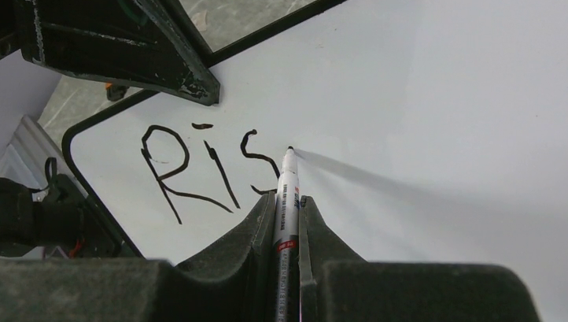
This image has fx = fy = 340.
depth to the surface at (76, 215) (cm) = 52.0
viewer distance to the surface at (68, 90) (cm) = 63.5
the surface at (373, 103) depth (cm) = 16.9
